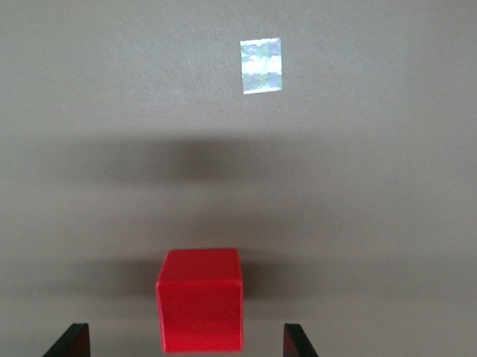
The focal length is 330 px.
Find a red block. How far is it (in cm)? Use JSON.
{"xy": [200, 280], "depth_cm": 18.8}
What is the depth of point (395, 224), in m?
0.224
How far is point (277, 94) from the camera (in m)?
0.202
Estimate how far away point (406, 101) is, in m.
0.202
